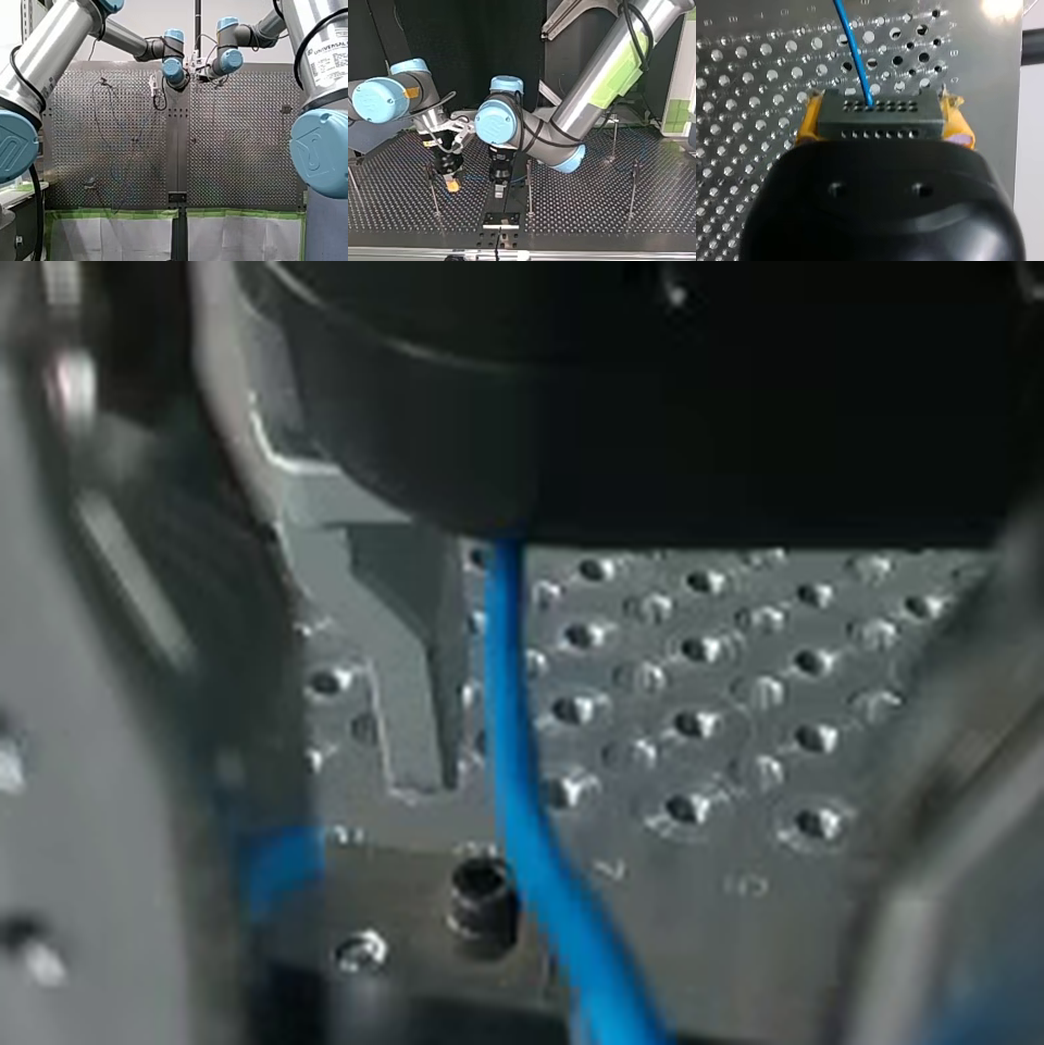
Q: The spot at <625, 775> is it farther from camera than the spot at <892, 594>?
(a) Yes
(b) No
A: (b) No
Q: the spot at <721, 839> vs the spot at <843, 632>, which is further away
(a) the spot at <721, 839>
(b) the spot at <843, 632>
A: (b) the spot at <843, 632>
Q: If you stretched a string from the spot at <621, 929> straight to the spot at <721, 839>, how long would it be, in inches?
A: 1.0in
